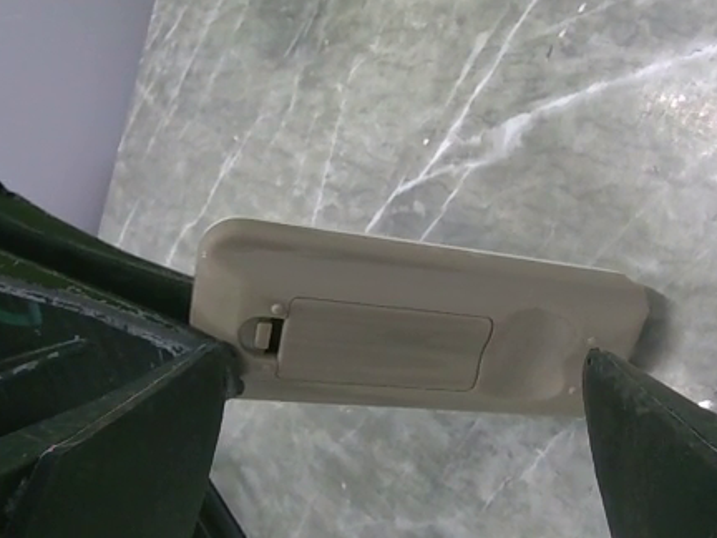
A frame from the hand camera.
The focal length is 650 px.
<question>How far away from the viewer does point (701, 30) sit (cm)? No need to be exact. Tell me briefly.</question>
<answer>About 20cm.</answer>
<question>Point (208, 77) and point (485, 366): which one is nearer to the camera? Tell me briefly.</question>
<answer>The nearer one is point (485, 366).</answer>
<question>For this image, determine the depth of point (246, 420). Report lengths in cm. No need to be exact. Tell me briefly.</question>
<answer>Maybe 38cm.</answer>
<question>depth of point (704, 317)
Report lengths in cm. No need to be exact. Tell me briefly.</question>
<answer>Its depth is about 19cm.</answer>
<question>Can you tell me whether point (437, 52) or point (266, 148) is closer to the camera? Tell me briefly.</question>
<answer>That's point (437, 52).</answer>
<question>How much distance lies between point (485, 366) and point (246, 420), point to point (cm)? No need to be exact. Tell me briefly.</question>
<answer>That's roughly 24cm.</answer>
